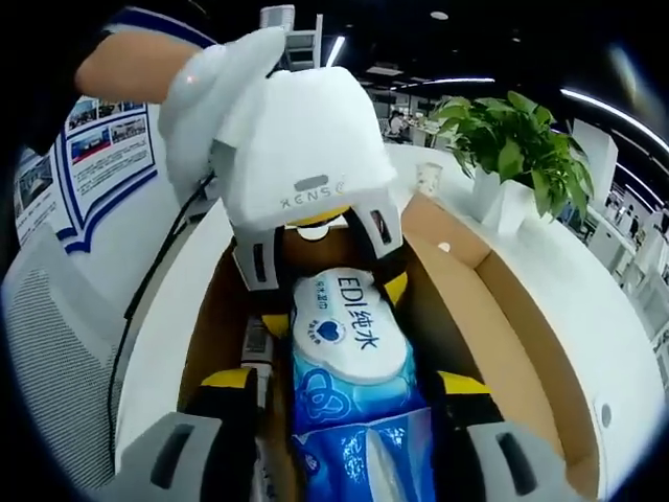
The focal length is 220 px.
I'd like to know how much farther the spot at pixel 297,237 is than the spot at pixel 217,305 from where the camera is. I need it in centimetres. Roughly is fine. Number only.
6
From where the camera stands, is the spot at pixel 385,244 or the spot at pixel 203,273 closer?
spot at pixel 385,244
How far from the camera would you say the spot at pixel 432,179 is in centimetres? Roughly is fine. Number only.
48
Determine the distance from the spot at pixel 217,305 to the spot at pixel 245,319. I need it in centimetres. Roughly is fine. Number only.
5
What depth does the camera see the spot at pixel 245,319 at in centimetres? Roughly is fine. Number only.
18
